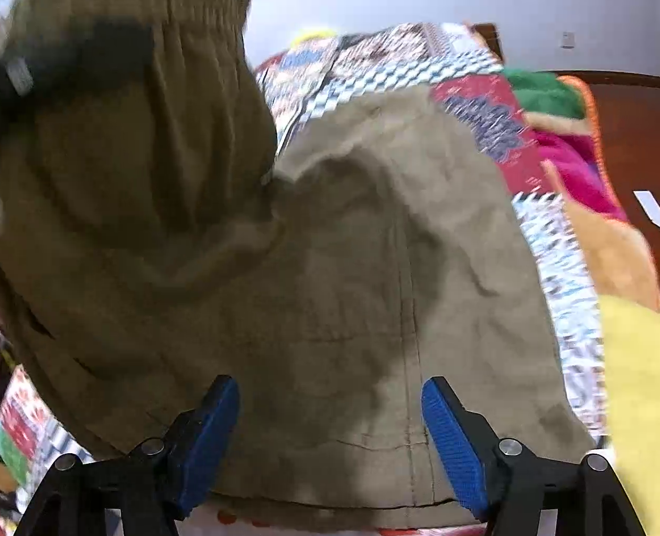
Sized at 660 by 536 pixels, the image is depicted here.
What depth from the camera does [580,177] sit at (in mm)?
222

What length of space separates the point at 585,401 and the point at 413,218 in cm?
12.0

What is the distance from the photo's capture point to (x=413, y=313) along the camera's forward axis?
13.4 cm

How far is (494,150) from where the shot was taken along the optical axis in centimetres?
23.6

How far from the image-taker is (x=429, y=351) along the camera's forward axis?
123 mm

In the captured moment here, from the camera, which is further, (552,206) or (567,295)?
(552,206)

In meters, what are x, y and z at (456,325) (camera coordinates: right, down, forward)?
(0.053, 0.023, 0.127)

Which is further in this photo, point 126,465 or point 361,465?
point 361,465

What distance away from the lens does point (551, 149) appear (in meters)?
0.24

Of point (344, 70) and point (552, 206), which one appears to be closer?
point (552, 206)

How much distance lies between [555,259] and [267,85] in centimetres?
68.8

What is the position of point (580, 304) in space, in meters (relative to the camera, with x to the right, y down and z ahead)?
(0.118, 0.013, 0.119)

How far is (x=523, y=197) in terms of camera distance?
0.19 meters

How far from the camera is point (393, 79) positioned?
36.7 cm

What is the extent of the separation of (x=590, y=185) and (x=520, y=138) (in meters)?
0.08

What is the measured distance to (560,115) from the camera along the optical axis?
0.804 ft

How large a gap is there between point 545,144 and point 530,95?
2.46 inches

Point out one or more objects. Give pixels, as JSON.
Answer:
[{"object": "olive pants", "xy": [211, 207]}]
